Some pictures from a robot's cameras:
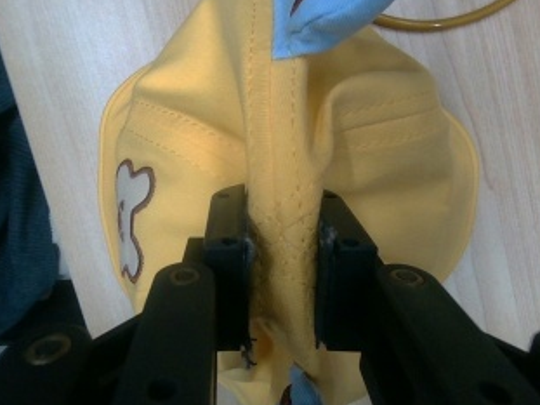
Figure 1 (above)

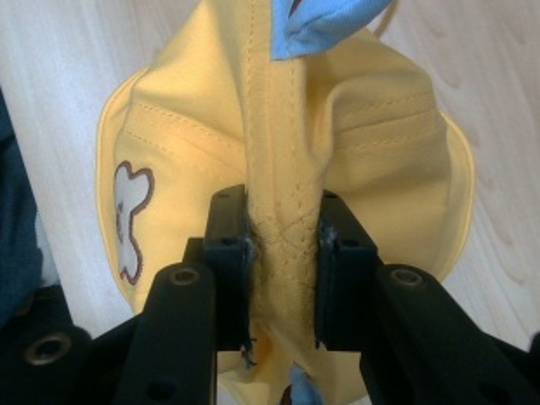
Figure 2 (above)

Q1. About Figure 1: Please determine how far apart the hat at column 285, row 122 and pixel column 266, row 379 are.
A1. 6.4 cm.

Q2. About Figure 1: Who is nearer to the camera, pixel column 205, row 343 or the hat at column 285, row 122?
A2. Pixel column 205, row 343.

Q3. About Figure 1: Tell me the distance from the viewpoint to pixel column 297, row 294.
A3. 8.8 cm.

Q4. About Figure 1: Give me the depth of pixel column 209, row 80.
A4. 11.5 cm.

